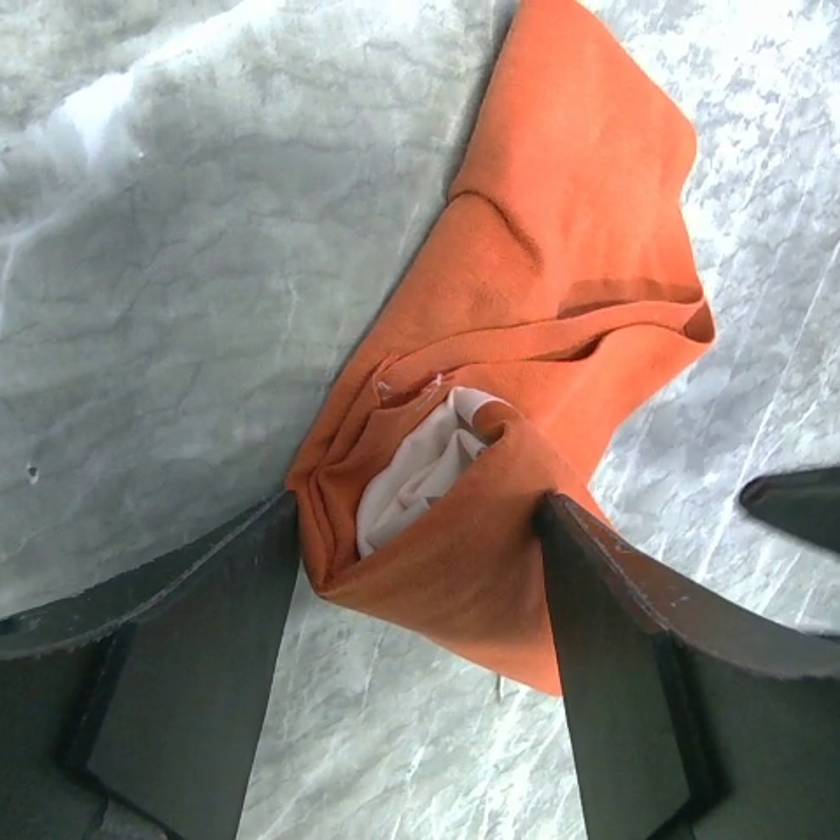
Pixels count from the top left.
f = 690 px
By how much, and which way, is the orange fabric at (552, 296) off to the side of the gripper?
3.3 cm right
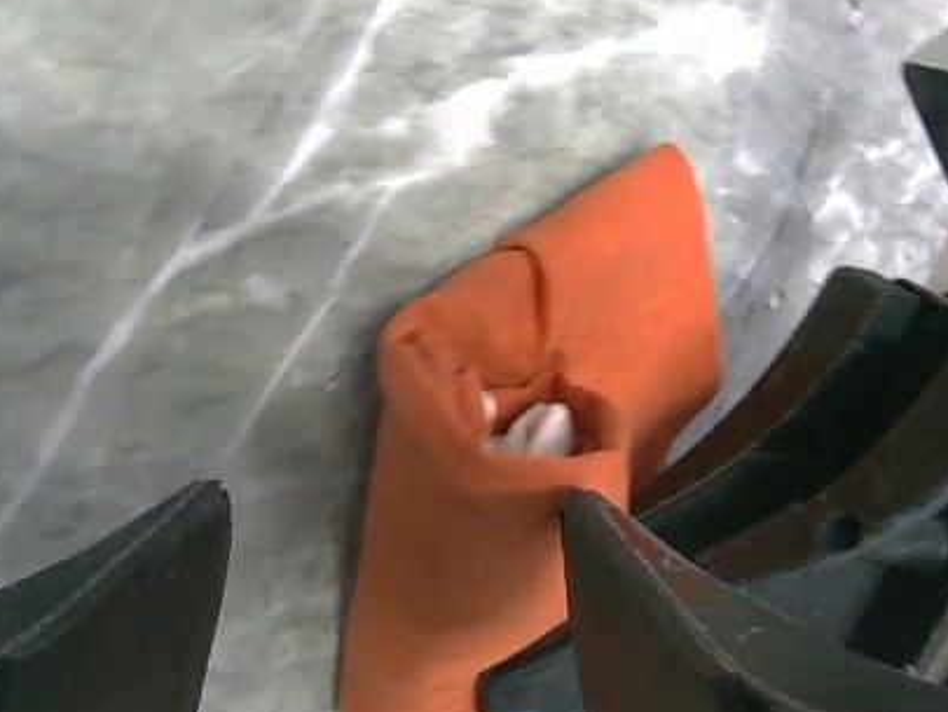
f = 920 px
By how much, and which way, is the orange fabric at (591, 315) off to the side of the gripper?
4.0 cm right
